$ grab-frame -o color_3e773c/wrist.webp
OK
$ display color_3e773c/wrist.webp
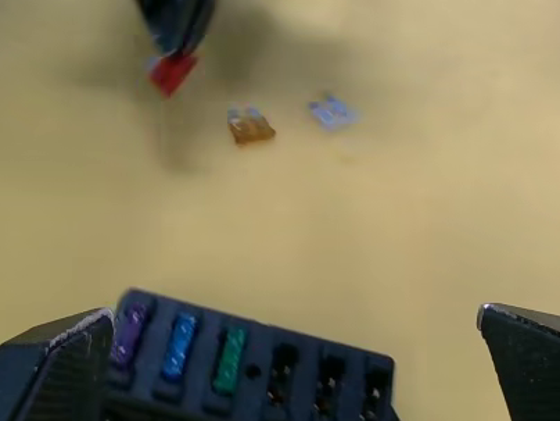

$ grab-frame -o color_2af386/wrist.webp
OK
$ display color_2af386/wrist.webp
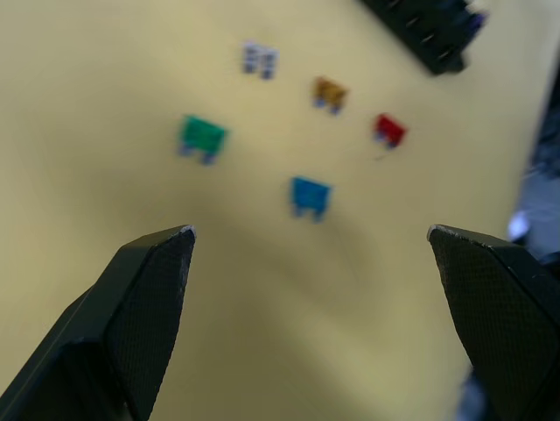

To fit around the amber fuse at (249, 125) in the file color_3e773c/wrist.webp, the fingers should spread two centimetres.
